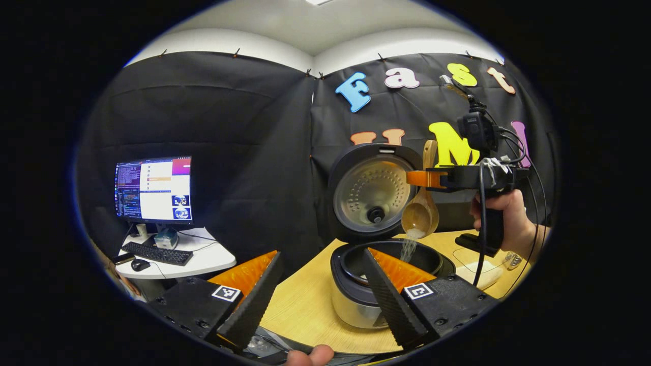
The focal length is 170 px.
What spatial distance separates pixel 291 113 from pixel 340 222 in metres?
0.896

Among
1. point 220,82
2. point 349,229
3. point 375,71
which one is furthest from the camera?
point 375,71

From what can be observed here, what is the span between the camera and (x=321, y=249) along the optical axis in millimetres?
989

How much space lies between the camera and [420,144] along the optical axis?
67.8 centimetres

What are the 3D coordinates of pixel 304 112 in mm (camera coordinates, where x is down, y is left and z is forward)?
(-570, 130, 1008)

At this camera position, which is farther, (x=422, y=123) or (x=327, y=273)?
(x=422, y=123)

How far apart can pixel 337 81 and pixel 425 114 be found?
673 millimetres

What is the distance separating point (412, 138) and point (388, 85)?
0.417 metres

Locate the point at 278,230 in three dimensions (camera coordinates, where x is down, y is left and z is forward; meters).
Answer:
(0.302, 0.269, 0.899)

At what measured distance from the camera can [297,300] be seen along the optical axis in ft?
0.912

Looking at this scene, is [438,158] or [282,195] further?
[282,195]

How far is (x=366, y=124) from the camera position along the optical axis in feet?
2.817

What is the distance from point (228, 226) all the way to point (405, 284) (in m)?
0.899

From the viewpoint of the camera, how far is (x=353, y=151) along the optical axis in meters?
0.269

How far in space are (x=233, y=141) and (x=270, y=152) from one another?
9.13 inches

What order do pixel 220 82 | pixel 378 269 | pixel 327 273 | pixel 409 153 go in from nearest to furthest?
pixel 378 269 < pixel 409 153 < pixel 327 273 < pixel 220 82

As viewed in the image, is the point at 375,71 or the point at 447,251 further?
the point at 375,71

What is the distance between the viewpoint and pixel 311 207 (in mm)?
1015

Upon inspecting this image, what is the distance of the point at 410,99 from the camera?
67.2 cm

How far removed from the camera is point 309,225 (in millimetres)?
1003

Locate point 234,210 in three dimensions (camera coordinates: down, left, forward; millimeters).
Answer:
(156, 484, 768)

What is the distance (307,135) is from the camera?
40.50 inches

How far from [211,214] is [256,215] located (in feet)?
0.838
